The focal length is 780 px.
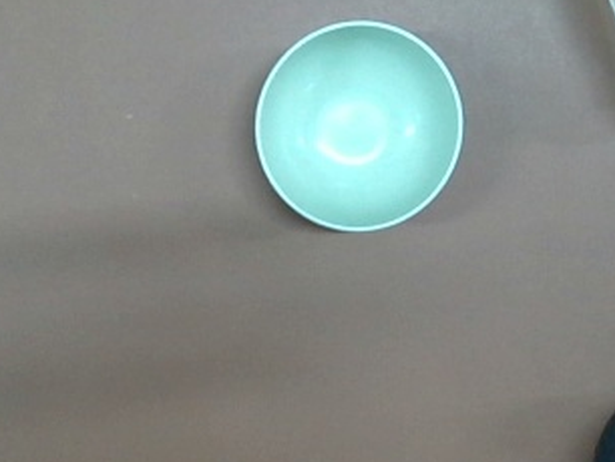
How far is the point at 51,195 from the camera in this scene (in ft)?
1.892

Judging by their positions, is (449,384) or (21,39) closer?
(21,39)

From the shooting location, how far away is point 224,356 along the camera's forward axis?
1.955ft

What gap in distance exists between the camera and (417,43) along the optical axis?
0.509 m

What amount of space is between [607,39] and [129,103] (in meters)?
0.341

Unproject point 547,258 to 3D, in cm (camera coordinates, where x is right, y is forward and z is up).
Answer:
(17.9, 58.3, -2.1)

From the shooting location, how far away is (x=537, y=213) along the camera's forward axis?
57.8cm

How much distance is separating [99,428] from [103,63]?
0.280 m

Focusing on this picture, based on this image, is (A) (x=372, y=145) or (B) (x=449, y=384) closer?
(A) (x=372, y=145)

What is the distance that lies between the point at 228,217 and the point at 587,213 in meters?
0.265

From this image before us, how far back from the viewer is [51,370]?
599 mm

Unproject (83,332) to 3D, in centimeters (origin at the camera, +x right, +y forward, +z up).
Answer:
(-17.3, 59.3, -7.8)

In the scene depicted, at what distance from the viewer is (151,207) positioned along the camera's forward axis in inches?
22.75

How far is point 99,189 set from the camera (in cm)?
57.6

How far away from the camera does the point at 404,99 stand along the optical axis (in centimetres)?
54.5

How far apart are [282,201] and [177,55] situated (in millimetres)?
127

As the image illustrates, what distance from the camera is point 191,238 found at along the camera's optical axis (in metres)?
0.581

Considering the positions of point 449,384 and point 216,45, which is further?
point 449,384

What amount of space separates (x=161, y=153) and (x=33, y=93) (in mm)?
100

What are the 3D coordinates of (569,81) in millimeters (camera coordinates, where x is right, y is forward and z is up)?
(185, 563, 105)

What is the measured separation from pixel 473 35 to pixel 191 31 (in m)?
0.197
